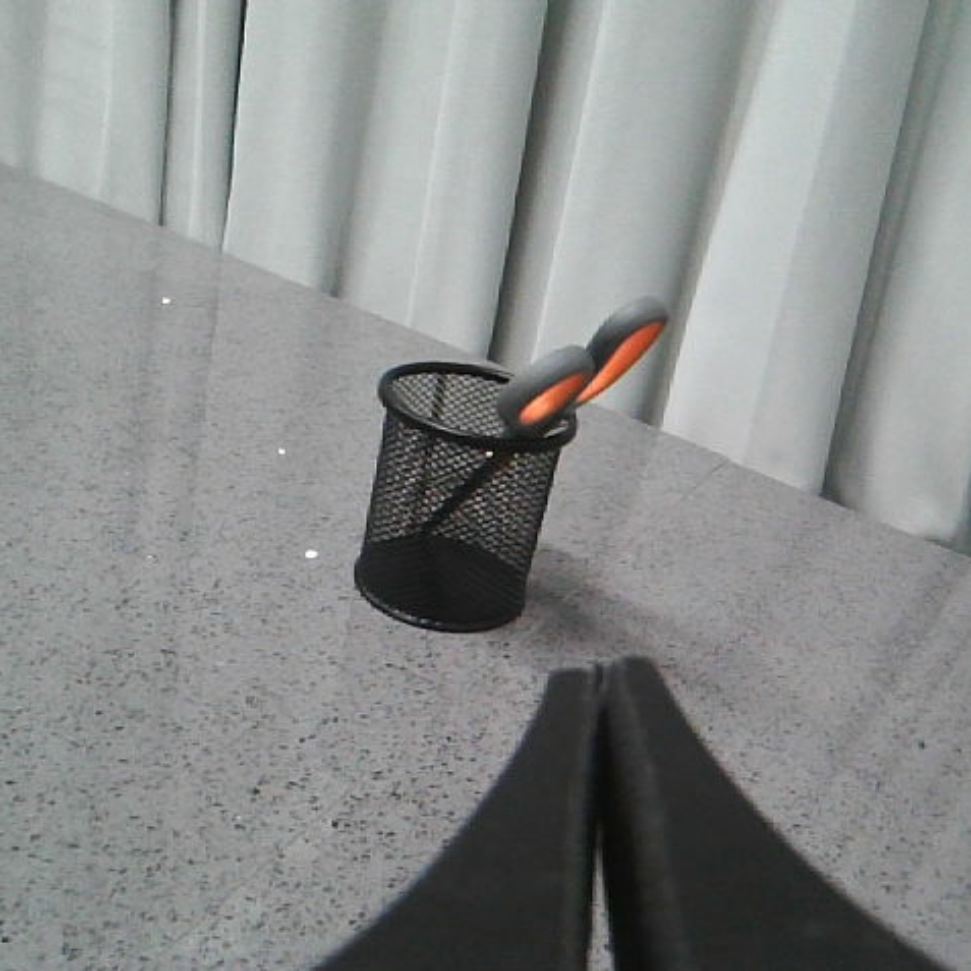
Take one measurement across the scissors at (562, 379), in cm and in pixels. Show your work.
Physical size ~ 7.6 cm
Edge pixels: (504, 420), (665, 309)
Size in pixels = sqrt((665 - 504)**2 + (420 - 309)**2) = 196 px
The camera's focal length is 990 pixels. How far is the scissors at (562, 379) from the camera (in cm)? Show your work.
Distance from the camera = focal length * physical size / size in pixels = 990 * 7.6 / 196 = 38.4 cm
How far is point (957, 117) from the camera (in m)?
0.654
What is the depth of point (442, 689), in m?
0.405
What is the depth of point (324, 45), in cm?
78.3
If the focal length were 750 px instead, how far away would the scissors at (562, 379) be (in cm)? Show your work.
Distance from the camera = focal length * physical size / size in pixels = 750 * 7.6 / 196 = 29.1 cm
